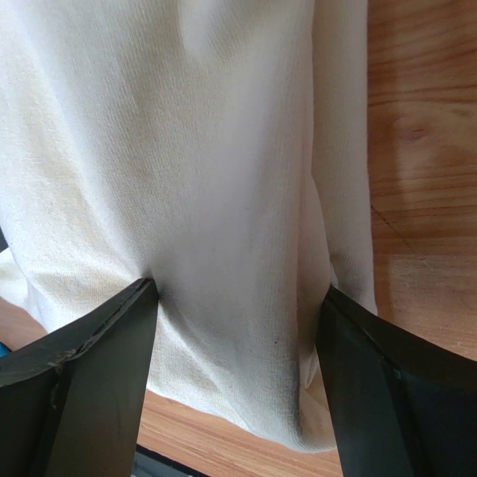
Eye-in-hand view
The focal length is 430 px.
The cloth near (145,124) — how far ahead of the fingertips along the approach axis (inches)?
Roughly 0.6 in.

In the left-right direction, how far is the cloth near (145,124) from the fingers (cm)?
Something like 2.5 cm to the left.

